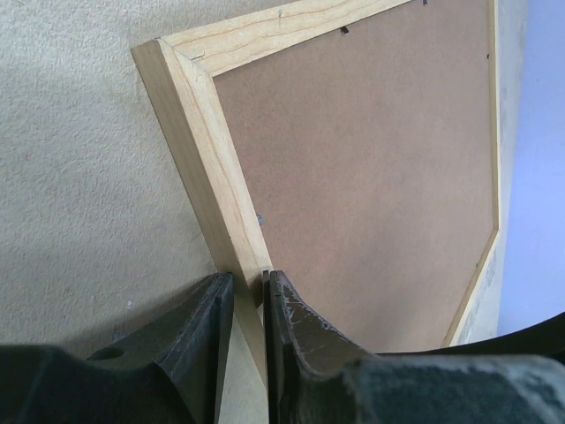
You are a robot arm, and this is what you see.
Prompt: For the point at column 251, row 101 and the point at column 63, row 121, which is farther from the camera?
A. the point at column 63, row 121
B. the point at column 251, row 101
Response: B

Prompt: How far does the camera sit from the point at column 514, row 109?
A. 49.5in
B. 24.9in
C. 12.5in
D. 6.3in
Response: B

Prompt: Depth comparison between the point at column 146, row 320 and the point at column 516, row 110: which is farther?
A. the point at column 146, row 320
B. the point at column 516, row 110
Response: B

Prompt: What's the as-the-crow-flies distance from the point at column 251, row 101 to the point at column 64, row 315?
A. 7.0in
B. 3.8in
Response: B

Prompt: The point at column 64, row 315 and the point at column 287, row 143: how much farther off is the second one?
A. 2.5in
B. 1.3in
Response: A

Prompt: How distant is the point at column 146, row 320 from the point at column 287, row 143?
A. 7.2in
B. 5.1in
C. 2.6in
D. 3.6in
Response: D

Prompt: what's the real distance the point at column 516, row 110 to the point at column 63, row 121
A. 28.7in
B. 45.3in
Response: A

